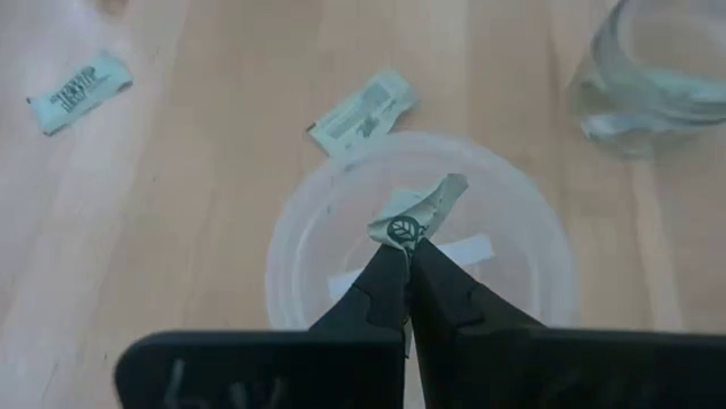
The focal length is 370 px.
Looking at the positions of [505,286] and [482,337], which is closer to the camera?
[482,337]

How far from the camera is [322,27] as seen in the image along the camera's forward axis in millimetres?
237

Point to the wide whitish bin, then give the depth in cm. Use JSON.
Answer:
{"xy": [297, 268], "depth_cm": 14.1}

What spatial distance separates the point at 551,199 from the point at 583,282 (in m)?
0.043

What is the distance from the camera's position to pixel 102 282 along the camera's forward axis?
192 mm

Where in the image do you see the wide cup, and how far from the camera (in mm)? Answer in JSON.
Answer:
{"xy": [516, 244], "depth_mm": 148}

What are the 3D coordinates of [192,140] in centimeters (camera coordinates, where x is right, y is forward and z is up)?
(-10.0, 21.7, 3.8)

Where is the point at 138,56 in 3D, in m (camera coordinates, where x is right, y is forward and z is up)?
(-0.148, 0.242, 0.098)

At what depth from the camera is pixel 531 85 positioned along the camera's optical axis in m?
0.210

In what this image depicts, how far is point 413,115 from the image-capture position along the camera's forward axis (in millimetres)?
210

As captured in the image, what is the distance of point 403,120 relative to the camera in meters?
0.209

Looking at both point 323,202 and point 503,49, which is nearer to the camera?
point 323,202

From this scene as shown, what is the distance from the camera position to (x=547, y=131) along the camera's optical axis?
0.200m

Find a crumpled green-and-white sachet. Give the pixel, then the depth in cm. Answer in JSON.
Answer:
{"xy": [415, 216], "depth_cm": 10.4}

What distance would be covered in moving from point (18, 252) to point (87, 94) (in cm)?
10.3

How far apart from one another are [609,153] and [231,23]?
243mm

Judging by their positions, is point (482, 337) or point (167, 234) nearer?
point (482, 337)

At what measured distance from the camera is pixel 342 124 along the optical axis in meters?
0.212

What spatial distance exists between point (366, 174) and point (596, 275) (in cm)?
12.0

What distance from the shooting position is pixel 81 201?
209 mm
